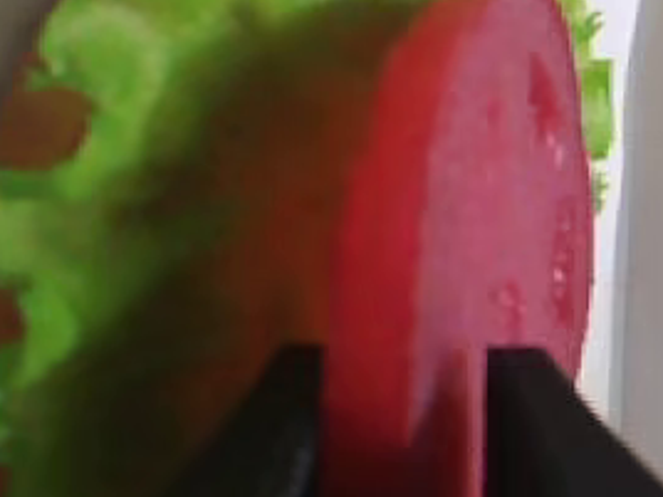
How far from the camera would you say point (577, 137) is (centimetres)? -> Roughly 16.0 cm from the viewpoint.
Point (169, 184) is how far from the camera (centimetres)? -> Close to 11.6 cm.
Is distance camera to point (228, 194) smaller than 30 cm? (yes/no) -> yes
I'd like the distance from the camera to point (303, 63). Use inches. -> Looks like 5.0 in.
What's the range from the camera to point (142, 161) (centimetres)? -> I'd say 11.3 cm.
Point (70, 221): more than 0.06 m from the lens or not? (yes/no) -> yes
